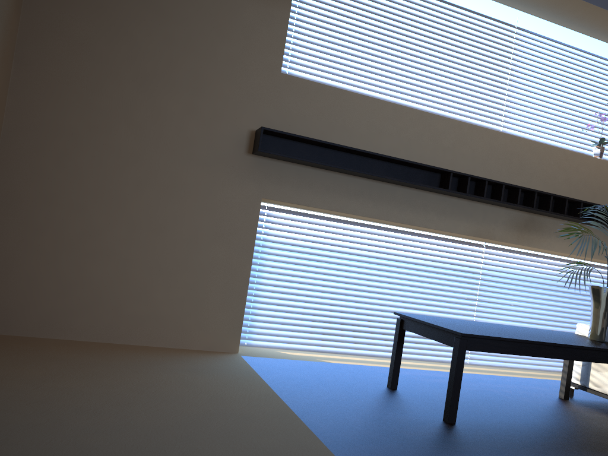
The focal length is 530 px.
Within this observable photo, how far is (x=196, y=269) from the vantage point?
4.53 metres

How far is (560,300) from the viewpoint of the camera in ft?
20.8

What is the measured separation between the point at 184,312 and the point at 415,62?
11.5 feet

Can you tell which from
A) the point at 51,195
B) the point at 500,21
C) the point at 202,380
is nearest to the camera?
the point at 202,380

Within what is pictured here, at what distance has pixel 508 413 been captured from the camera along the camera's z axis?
3964mm

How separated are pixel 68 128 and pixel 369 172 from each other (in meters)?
2.64

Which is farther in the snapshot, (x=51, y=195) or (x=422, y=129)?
(x=422, y=129)

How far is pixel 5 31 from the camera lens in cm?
367

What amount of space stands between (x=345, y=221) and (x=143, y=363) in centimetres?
247

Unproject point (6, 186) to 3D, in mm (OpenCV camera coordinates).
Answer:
(-2274, -427, 4028)

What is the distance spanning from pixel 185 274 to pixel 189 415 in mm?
1802

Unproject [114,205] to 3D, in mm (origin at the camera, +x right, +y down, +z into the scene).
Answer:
(-1546, -299, 4290)

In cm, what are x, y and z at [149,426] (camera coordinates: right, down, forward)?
(-77, 92, 262)

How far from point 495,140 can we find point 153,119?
3.46m

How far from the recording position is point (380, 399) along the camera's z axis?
12.5ft

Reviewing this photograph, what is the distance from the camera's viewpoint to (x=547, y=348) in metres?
3.72

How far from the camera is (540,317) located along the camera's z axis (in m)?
6.25

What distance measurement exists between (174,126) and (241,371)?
6.88ft

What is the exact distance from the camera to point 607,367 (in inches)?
181

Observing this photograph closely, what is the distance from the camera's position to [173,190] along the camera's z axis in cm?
444

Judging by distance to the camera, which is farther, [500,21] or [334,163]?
[500,21]

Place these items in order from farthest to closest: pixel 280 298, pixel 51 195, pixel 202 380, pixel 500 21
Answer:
pixel 500 21, pixel 280 298, pixel 51 195, pixel 202 380

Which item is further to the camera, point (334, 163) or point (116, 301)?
point (334, 163)
